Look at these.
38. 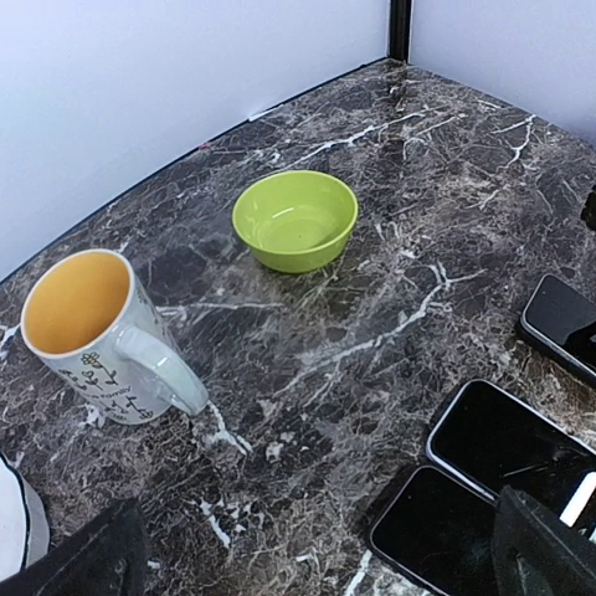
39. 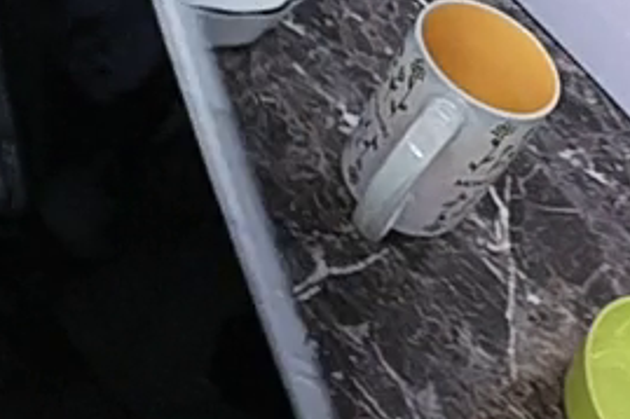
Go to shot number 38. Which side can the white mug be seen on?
left
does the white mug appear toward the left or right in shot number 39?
right
